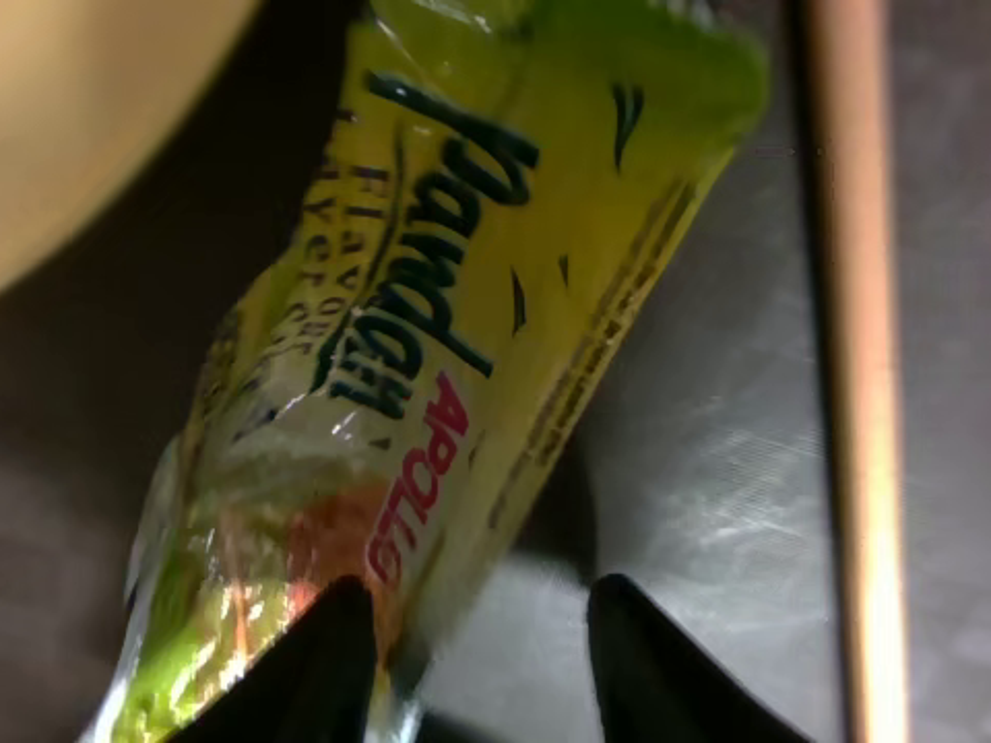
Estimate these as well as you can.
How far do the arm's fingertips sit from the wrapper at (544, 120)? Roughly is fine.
Approximately 66 mm.

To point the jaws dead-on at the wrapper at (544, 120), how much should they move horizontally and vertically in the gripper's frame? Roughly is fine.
Right: 9 mm; up: 64 mm.

